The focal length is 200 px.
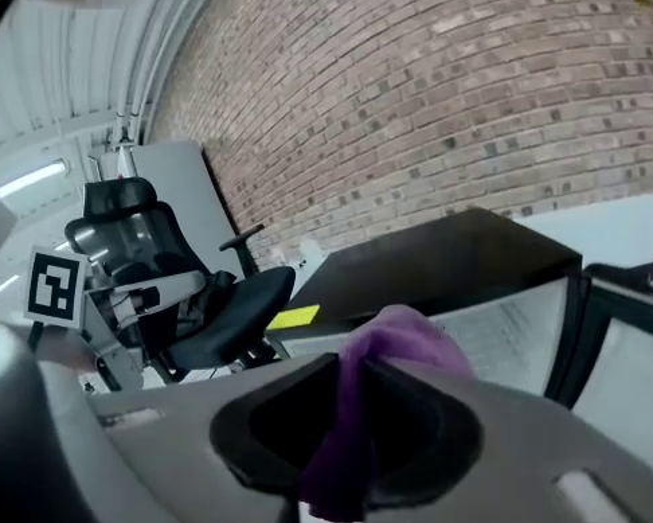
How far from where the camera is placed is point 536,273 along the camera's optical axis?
148 millimetres

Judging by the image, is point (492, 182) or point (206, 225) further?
point (206, 225)

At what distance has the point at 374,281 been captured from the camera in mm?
296

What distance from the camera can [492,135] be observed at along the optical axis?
0.457 metres

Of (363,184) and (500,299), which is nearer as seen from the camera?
(500,299)

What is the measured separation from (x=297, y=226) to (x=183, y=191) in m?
0.828

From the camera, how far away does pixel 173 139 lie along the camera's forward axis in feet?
5.071

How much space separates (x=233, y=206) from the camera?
141.0 cm

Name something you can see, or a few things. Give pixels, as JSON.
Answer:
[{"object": "cloth", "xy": [363, 433]}, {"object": "ceiling strip light", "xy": [34, 178]}]

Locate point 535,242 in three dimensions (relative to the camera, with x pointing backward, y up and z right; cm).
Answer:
(-18.5, 2.2, 27.0)

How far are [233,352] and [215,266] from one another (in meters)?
0.996

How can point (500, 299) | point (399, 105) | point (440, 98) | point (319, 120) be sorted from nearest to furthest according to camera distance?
point (500, 299) < point (440, 98) < point (399, 105) < point (319, 120)

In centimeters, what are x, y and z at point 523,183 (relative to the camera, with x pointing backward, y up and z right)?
(-46.1, 25.6, 64.1)

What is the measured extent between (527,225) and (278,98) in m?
1.189

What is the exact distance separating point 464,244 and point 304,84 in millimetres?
932

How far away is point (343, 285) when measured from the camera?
331 mm

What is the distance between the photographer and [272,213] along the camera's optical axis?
1.206m

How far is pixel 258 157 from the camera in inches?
41.97
